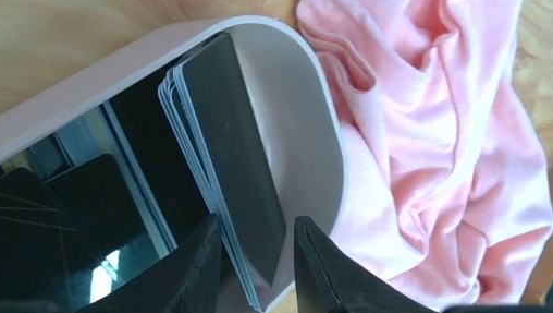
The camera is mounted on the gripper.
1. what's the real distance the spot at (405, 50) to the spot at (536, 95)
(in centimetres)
24.9 centimeters
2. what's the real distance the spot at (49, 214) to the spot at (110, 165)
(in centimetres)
2.3 centimeters
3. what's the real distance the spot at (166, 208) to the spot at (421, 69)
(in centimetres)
13.9 centimeters
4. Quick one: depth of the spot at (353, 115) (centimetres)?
21.2 centimeters
